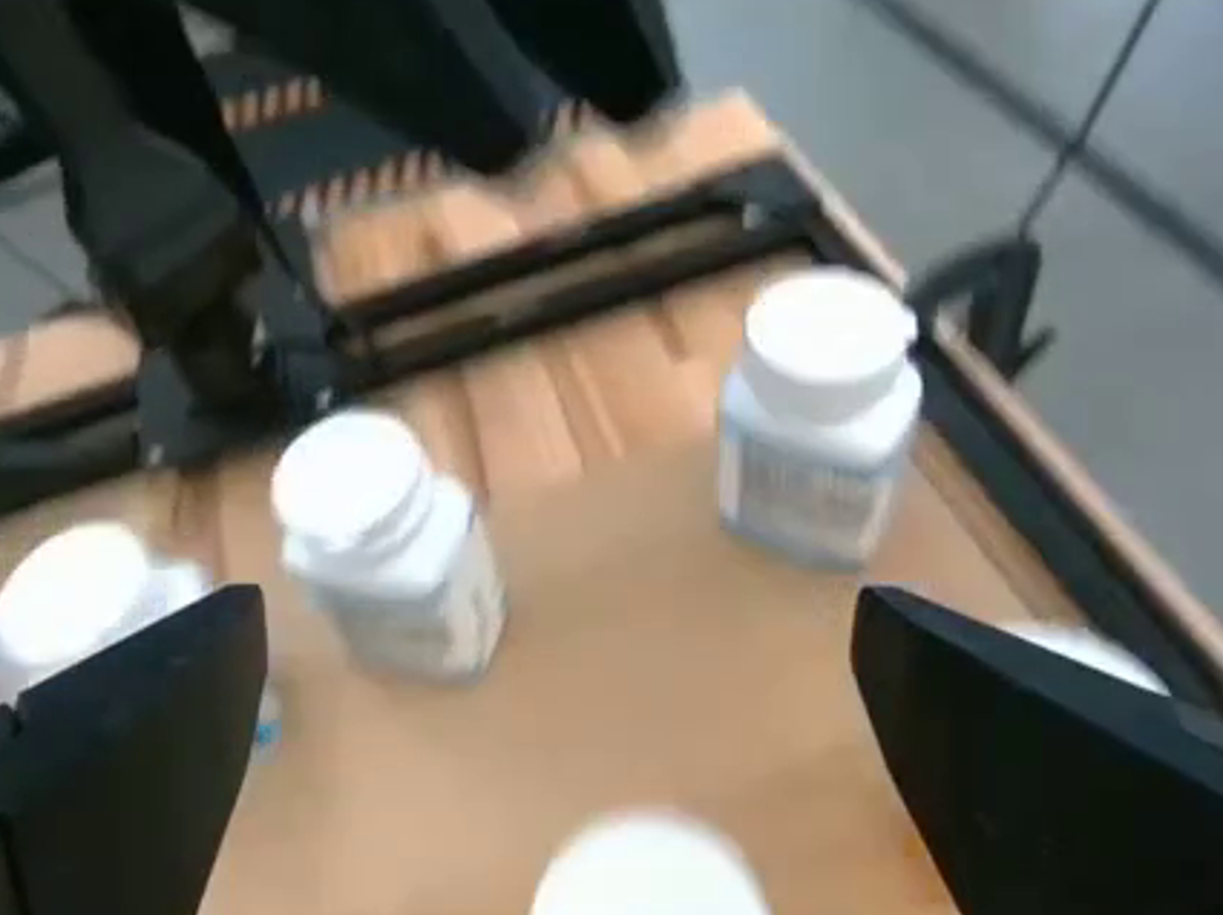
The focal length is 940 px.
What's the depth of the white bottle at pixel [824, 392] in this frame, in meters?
The camera is 0.242 meters from the white bottle at pixel [824, 392].
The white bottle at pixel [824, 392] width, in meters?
Around 0.050 meters across.
